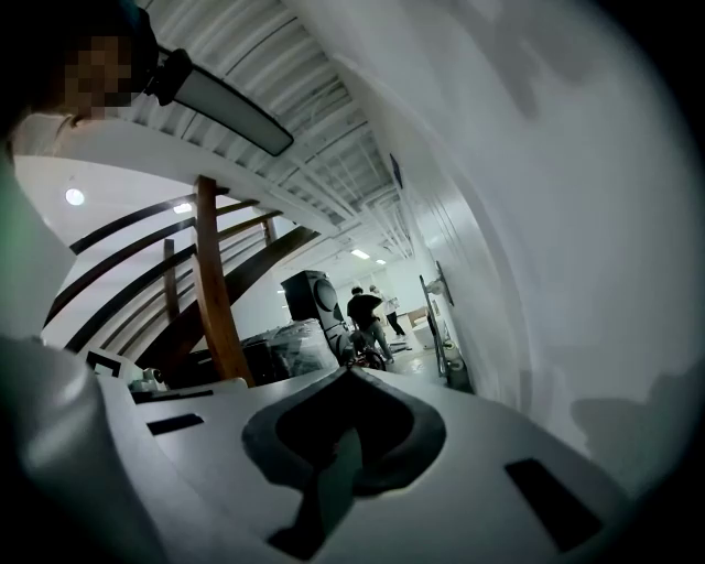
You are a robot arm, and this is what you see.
> The surface at [355, 206] is how far from the camera?
1) 29cm
2) 243cm
3) 59cm
4) 120cm
2
> How far from the camera would you say the surface at [220, 198] is?
1) 129cm
2) 79cm
1
> What's the distance to the surface at [479, 215] from the camera position?
1) 29cm
2) 43cm
3) 14cm
4) 20cm
1
> Find the distance between the surface at [438, 314] and the camera.
1) 736cm
2) 1468cm
3) 185cm
4) 369cm
4
> i need the depth for the surface at [312, 294]
1) 209cm
2) 375cm
1
> Estimate how far from the lens the surface at [236, 316] is.
1) 49cm
2) 236cm
3) 517cm
4) 107cm
2
